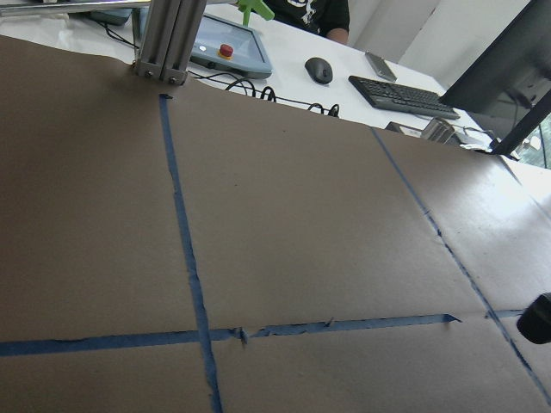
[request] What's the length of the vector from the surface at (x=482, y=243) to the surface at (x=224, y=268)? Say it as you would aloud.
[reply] Forty-six centimetres
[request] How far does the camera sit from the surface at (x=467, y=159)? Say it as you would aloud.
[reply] Eighty-seven centimetres
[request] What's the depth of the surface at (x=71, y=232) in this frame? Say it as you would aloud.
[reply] Thirty-five centimetres
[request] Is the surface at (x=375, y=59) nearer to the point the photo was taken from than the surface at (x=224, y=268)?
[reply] No
